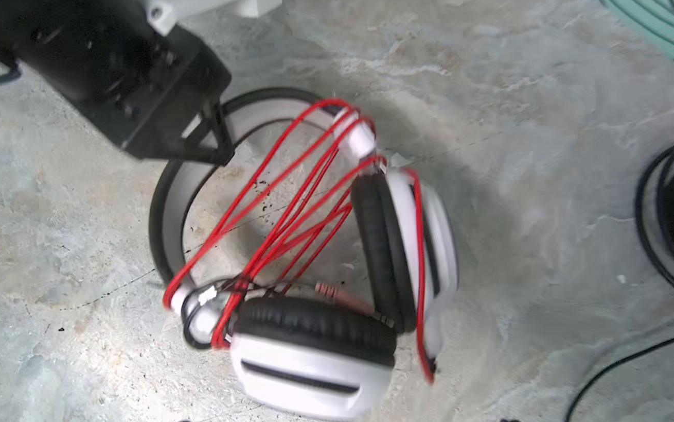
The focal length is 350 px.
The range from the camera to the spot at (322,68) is 37.9 cm.
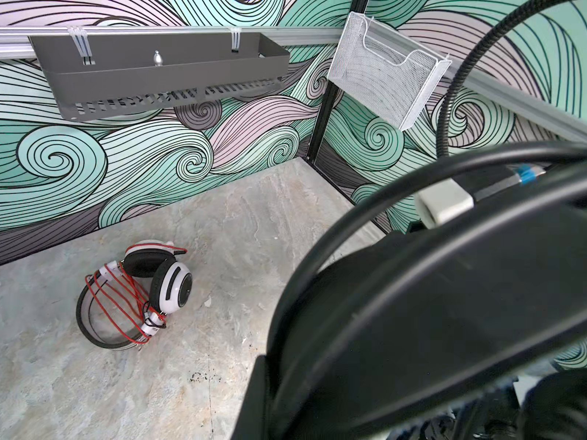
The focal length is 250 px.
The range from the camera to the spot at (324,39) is 69.5 cm.
